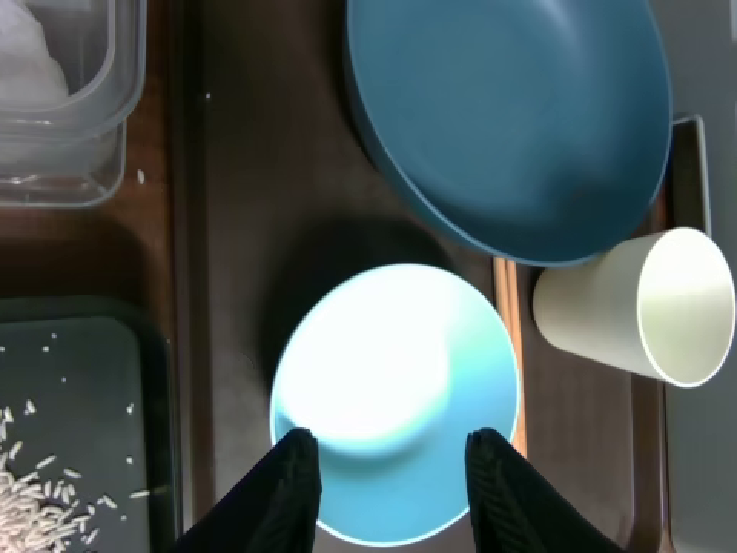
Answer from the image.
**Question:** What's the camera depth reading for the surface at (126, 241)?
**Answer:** about 21.4cm

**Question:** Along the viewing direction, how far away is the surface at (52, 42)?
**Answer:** about 19.5cm

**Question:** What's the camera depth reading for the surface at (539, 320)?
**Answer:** about 29.0cm

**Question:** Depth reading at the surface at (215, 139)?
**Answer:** about 22.9cm

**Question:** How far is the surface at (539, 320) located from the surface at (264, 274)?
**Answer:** about 16.1cm

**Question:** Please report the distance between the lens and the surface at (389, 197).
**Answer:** about 26.4cm

